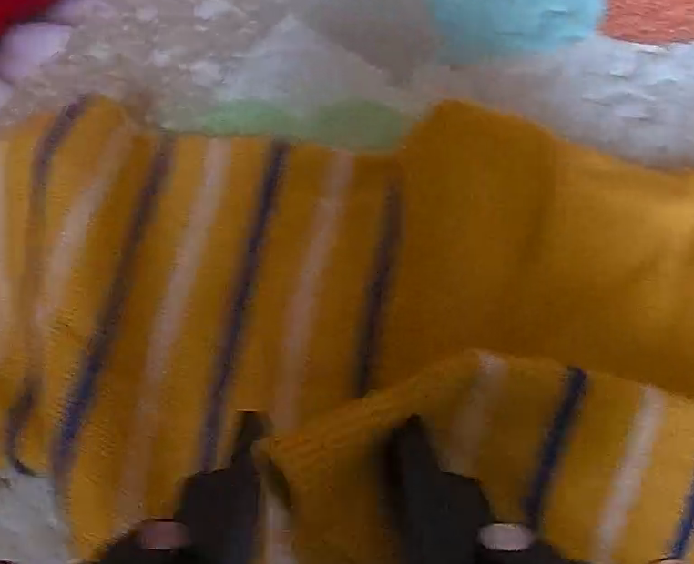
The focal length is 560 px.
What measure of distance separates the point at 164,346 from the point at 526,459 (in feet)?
0.308

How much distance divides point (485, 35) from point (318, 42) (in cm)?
6.4

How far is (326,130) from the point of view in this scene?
0.585 ft

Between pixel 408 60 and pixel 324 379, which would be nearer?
pixel 324 379

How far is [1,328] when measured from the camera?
14.4 cm

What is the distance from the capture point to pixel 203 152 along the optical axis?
6.40 inches

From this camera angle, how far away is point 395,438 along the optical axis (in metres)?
0.100

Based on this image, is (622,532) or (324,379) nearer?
(622,532)

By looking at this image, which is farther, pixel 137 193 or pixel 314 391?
pixel 137 193

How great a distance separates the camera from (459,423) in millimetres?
103

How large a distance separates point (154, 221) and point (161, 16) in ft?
0.401

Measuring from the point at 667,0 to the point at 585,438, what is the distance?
0.671 feet

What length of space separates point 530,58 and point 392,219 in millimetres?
90

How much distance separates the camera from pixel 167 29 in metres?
0.214

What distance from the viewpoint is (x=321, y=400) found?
13.2 centimetres

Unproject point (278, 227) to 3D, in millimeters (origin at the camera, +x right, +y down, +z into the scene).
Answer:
(-19, -15, 156)

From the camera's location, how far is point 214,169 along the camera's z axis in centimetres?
16.1

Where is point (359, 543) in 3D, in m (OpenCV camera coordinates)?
(0.003, 0.050, 0.099)

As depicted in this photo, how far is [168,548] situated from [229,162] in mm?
117

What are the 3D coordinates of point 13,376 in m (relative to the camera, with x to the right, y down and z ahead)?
(-0.097, 0.028, 0.141)

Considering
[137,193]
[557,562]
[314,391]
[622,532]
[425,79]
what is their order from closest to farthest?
[557,562], [622,532], [314,391], [137,193], [425,79]

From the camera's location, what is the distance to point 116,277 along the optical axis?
5.68 inches

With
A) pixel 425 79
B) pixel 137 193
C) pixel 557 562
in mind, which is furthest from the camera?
pixel 425 79
